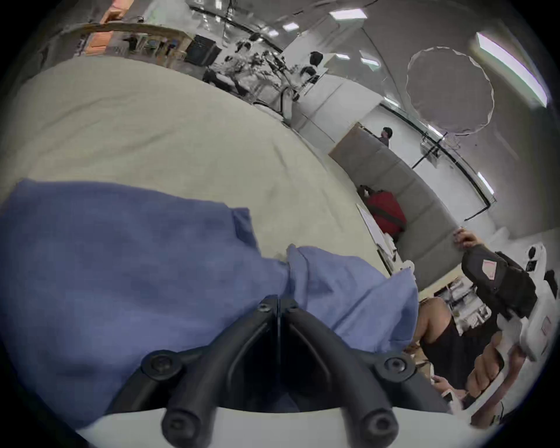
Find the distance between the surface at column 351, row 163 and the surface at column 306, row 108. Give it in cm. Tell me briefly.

Straight line: 290.0 cm.

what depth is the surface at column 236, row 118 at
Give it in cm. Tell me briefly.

Depth: 40.0 cm.

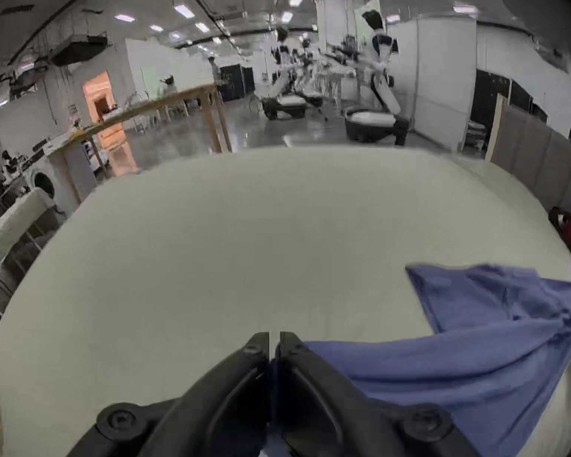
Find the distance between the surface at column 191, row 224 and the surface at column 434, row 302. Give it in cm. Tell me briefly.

Straight line: 50.2 cm.

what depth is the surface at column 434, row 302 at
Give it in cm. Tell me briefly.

Depth: 27.3 cm.

